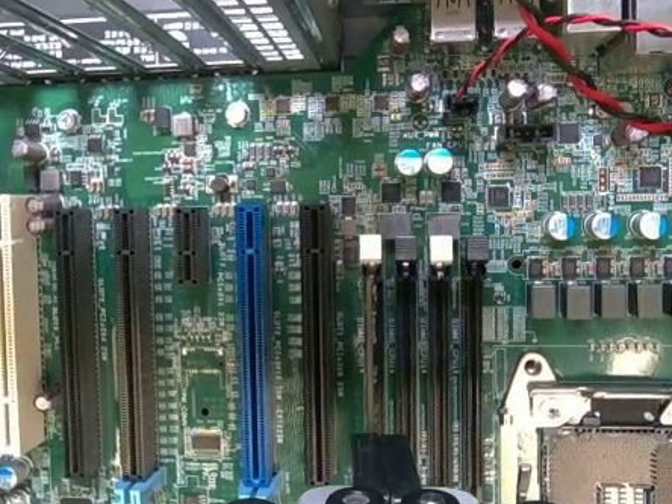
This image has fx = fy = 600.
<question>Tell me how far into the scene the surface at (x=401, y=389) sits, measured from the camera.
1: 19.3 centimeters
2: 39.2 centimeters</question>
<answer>1: 19.3 centimeters</answer>
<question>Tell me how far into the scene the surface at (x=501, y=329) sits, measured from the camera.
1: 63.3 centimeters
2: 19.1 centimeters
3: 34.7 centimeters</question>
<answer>2: 19.1 centimeters</answer>
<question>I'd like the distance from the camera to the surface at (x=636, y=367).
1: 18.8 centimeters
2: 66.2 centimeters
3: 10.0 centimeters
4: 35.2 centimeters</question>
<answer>1: 18.8 centimeters</answer>
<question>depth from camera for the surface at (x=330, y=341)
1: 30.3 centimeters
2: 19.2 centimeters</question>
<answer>2: 19.2 centimeters</answer>
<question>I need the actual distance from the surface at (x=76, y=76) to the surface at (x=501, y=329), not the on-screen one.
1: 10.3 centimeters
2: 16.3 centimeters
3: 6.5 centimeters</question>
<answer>2: 16.3 centimeters</answer>
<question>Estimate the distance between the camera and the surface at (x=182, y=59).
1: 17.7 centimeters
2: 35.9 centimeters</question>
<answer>1: 17.7 centimeters</answer>
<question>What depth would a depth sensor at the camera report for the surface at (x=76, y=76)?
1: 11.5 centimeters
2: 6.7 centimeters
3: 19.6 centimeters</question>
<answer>3: 19.6 centimeters</answer>
